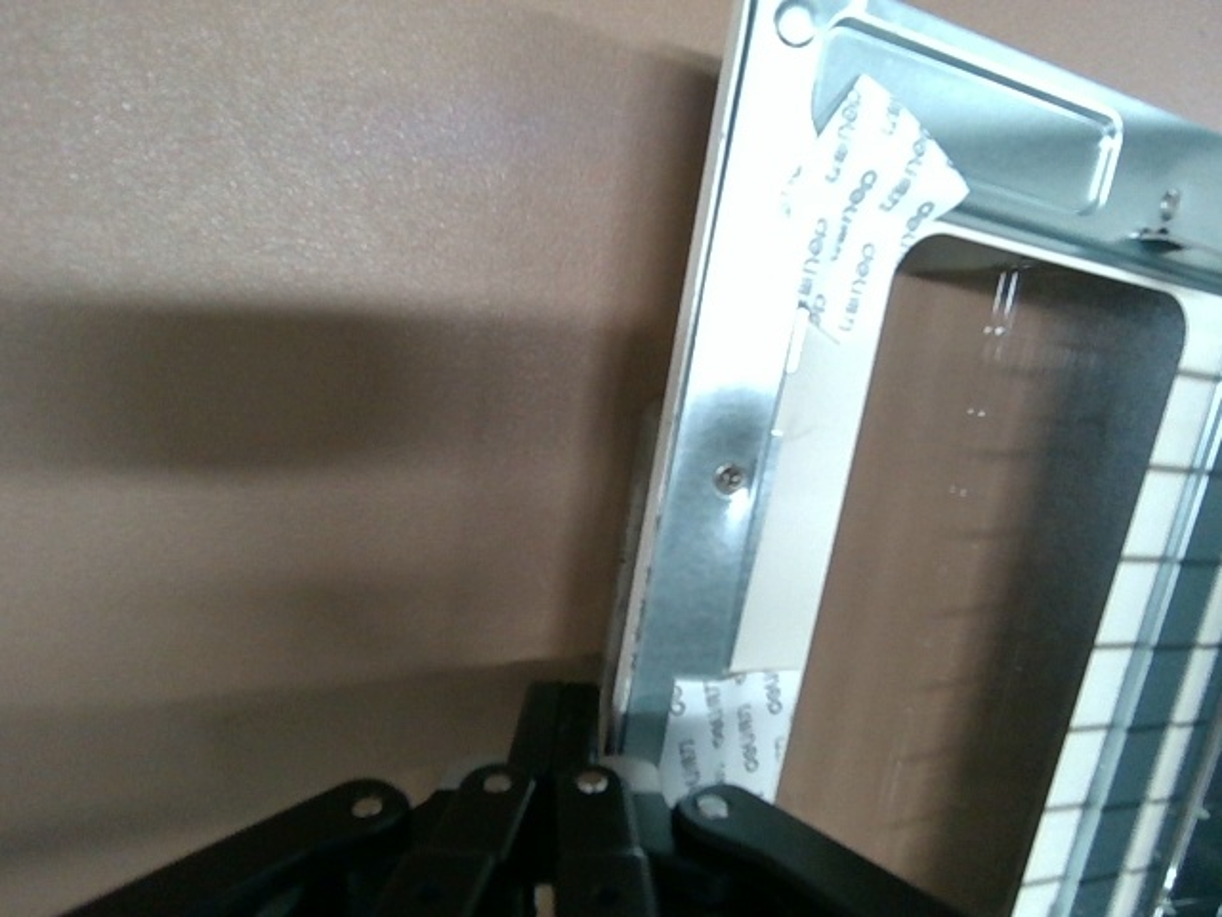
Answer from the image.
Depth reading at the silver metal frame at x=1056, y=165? about 5.4 in
